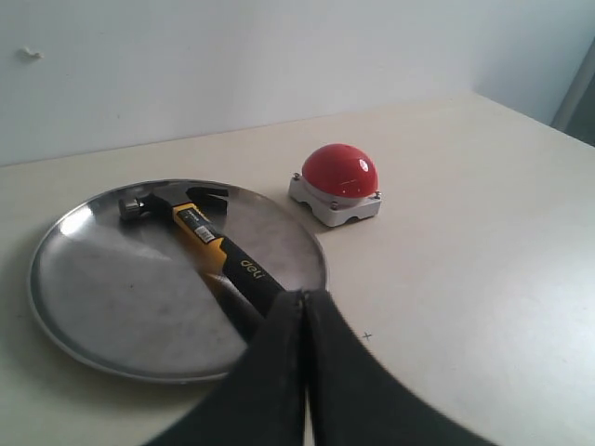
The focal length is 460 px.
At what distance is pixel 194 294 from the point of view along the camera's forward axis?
0.41 metres

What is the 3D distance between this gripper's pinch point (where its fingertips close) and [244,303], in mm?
295

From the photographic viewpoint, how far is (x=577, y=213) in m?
0.66

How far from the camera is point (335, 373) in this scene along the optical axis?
0.08 metres

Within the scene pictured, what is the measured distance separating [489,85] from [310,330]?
3.741 ft

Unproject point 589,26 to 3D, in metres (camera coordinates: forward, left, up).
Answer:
(1.230, -0.784, 0.469)

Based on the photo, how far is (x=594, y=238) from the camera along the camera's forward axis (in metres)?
0.60

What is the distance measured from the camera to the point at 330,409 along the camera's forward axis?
6.8 cm

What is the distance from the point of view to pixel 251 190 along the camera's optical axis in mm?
534

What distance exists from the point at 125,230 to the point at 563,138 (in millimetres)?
842

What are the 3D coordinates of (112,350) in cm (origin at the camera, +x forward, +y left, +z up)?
(34.6, 13.7, -11.1)

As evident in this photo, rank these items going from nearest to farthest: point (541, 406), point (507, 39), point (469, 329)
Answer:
point (541, 406) < point (469, 329) < point (507, 39)

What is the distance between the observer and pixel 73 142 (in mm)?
573

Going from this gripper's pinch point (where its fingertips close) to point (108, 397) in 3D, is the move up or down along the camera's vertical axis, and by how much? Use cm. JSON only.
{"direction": "down", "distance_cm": 10.3}

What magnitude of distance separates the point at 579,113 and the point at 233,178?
4.323ft

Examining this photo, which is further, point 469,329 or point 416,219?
point 416,219

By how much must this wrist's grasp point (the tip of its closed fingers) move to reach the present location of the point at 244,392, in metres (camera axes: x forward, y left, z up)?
(-0.048, 0.010, 0.002)

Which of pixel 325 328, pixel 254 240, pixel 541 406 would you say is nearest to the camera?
pixel 325 328

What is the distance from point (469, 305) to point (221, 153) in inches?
14.68

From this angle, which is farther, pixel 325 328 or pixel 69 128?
pixel 69 128

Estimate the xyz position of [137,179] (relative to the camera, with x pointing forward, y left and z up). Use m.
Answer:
(0.553, 0.191, 0.027)

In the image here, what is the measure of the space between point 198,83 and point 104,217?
246mm

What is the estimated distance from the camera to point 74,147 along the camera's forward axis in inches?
22.72

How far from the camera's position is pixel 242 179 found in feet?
1.94

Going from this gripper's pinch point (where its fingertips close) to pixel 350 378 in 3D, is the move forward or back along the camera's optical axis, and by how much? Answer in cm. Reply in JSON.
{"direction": "back", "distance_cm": 4.3}

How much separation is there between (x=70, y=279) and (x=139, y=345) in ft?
0.32

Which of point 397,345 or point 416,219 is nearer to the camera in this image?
point 397,345
